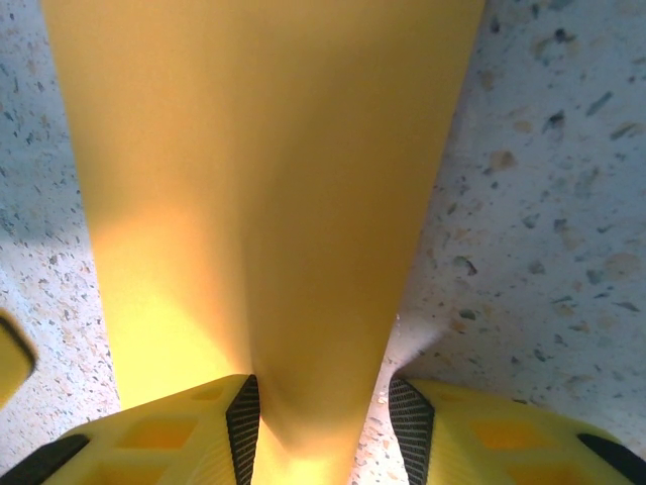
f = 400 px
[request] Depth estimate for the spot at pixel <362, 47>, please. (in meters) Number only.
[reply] 0.062
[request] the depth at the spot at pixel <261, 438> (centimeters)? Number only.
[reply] 11.6
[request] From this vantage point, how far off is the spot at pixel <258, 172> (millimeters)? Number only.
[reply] 79
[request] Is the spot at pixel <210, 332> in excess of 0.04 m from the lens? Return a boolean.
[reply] true
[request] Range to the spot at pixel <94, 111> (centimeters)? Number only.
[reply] 9.2
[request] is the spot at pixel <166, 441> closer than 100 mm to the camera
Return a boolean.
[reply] true
